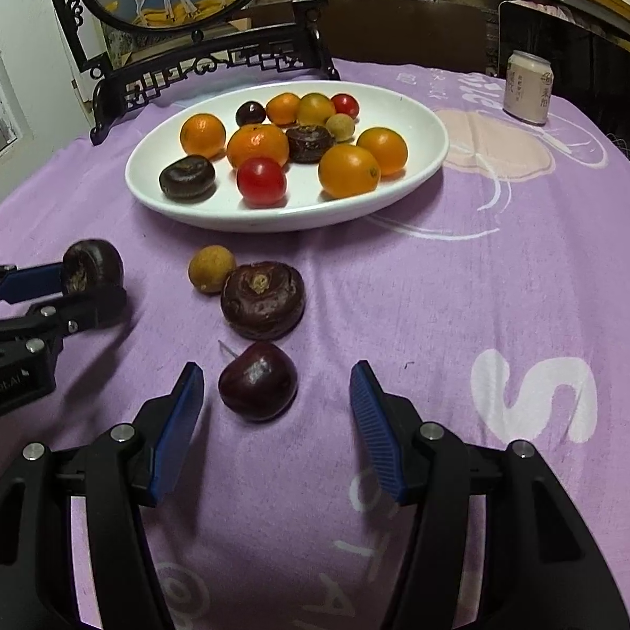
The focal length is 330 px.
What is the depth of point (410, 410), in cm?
8.7
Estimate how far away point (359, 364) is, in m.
0.12
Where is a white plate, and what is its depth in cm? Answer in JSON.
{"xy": [415, 122], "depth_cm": 23.9}
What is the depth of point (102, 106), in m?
0.41
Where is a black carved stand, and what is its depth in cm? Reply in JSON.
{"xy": [293, 44], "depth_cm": 40.7}
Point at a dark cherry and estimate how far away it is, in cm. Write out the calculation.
Location: (258, 383)
Edge pixels: (233, 411), (288, 356)
Span in pixels = √((288 − 233)² + (411 − 356)²) = 78 px
Actual span ≈ 3.0 cm
Depth = focal length × actual span / span in pixels = 330 × 3.0 / 78 = 12.7 cm
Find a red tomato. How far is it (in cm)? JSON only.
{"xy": [261, 179], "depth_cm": 18.7}
